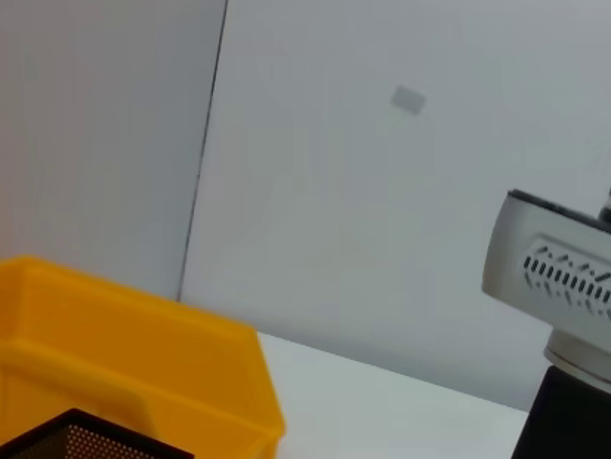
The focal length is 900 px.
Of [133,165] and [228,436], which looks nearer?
[228,436]

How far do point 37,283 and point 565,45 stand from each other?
51.5 cm

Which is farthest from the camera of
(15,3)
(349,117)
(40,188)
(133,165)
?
(349,117)

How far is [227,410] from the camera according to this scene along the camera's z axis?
58.3 centimetres

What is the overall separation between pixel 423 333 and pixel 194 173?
0.284 meters

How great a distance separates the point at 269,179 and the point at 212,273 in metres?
0.120

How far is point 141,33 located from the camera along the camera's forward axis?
73.8 cm

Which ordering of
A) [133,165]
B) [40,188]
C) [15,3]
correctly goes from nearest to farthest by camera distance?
[15,3] → [40,188] → [133,165]

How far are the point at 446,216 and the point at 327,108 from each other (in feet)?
0.516

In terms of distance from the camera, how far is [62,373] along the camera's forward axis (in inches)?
18.45

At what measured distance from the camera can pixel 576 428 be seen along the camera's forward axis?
396 millimetres

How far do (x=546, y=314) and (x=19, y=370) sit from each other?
0.900 ft

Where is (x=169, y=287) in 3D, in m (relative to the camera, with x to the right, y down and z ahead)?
(-0.142, 0.061, 0.932)

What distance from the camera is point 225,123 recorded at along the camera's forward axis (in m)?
0.915

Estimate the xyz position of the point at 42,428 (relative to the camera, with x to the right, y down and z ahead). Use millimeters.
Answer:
(-123, 93, 418)

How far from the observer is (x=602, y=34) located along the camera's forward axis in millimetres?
826

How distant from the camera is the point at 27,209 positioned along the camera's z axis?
0.640m

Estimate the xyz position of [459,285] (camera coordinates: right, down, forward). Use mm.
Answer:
(152, 55, 893)

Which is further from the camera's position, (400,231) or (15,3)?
(400,231)

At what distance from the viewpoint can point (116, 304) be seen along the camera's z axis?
0.600 meters

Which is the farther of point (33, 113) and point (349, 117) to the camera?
point (349, 117)

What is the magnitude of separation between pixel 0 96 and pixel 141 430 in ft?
0.818

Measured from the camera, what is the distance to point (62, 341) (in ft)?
2.026
